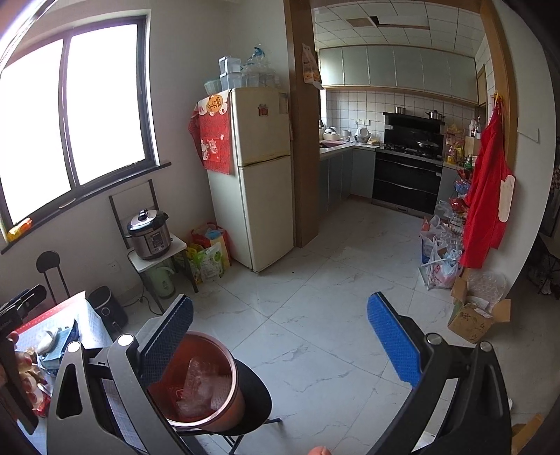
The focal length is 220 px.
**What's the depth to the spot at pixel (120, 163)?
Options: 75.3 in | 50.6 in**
50.6 in

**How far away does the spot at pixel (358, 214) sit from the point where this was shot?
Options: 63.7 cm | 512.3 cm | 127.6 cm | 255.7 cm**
255.7 cm

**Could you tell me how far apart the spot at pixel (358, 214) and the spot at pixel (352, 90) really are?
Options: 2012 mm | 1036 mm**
2012 mm

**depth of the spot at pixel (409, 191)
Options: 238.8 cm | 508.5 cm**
238.8 cm

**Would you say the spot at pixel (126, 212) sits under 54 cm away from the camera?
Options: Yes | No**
No

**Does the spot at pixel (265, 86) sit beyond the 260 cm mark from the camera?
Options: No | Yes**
No

